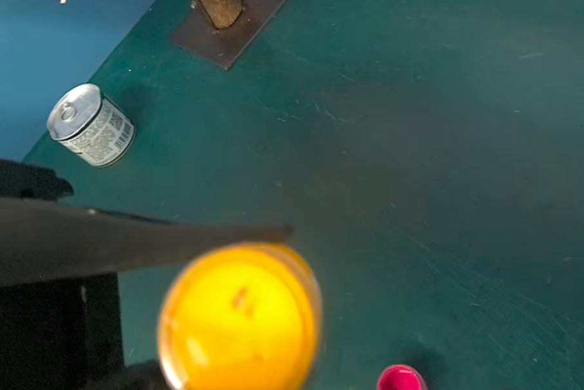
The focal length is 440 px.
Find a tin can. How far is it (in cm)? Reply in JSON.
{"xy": [99, 133], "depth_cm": 52.4}
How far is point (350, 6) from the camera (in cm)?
55.0
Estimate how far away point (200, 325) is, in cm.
9.4
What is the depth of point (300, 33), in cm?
55.6
